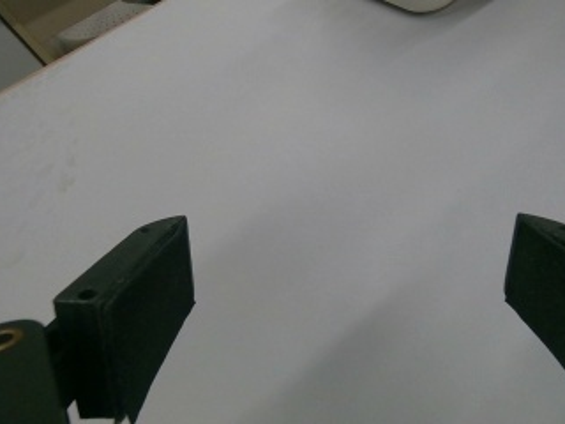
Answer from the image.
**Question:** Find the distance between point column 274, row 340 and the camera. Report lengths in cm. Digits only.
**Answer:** 15.9

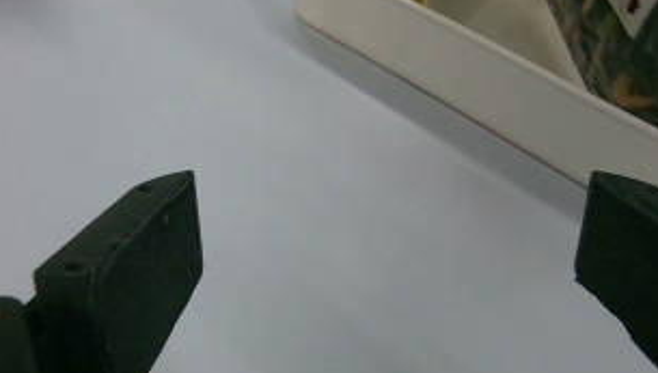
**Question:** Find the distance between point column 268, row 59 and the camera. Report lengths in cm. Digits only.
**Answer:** 24.0

